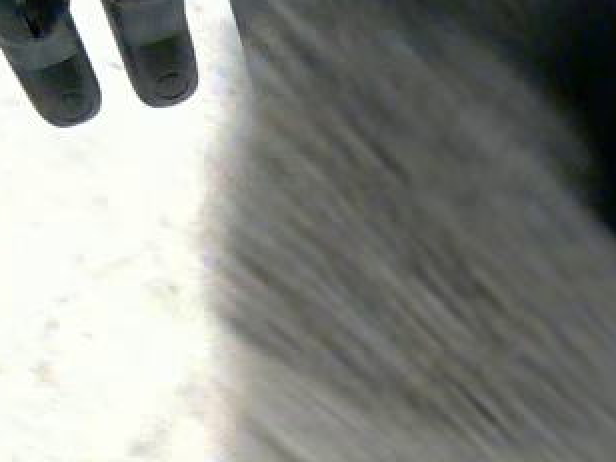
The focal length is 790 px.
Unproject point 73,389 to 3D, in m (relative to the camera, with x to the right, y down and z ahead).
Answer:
(-0.195, 0.133, 0.670)

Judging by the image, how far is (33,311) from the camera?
68.5 cm

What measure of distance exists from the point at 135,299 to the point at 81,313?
52 mm

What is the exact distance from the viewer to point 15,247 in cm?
70.4

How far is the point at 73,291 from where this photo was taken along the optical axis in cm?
71.2

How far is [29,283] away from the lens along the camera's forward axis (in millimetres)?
695

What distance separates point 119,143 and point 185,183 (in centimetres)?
7.3

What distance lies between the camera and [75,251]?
2.398 feet

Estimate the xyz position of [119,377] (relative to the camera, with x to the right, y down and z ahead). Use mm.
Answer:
(-163, 128, 695)

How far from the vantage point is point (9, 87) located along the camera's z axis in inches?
30.48

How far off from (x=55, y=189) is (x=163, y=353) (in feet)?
0.586

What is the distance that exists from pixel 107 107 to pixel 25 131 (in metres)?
0.090

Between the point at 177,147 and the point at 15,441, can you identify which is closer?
the point at 15,441

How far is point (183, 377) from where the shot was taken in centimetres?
72.6

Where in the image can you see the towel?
(417, 441)

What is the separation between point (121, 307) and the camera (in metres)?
0.728
